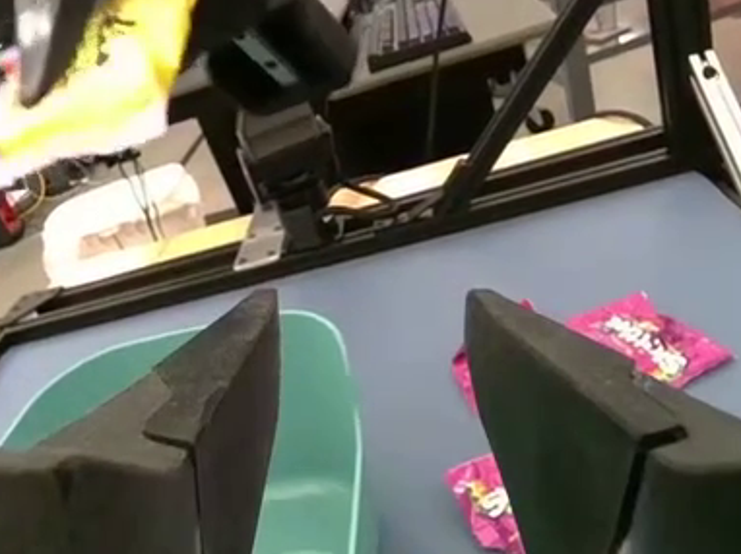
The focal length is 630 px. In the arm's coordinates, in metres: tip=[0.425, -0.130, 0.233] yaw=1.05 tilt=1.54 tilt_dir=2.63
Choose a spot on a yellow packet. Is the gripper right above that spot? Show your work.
Yellow packet: at (96, 59)
Going straight down, the gripper lands: below the image
Gap right in the image ~ -0.061 m
Gap up in the image ~ 0.092 m
Image right, in the arm's axes = (cos(yaw), sin(yaw)) = (cos(1.05), sin(1.05)) = (0.498, 0.867)
Image up, in the arm's axes = (-sin(yaw), cos(yaw)) = (-0.867, 0.498)
Move = gap right * image right + gap up * image up = -0.061 * (0.498, 0.867) + 0.092 * (-0.867, 0.498) = (-0.110, -0.007) m
Target = tip + move = (0.425, -0.130) + (-0.110, -0.007) = (0.315, -0.137) m
Length of the move = sqrt((-0.110)**2 + (-0.007)**2) = 0.110 m
Lined up (within 0.02 m)? 0.110 >= 0.02, so no
